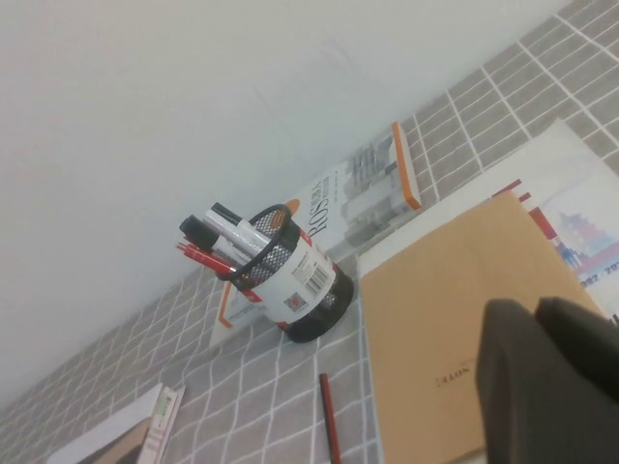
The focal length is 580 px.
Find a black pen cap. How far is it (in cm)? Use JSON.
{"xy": [198, 234], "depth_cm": 51.5}
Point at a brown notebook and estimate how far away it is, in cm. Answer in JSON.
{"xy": [427, 295], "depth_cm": 42.0}
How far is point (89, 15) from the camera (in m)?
0.726
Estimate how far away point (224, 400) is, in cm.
56.5
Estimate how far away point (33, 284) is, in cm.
96.0
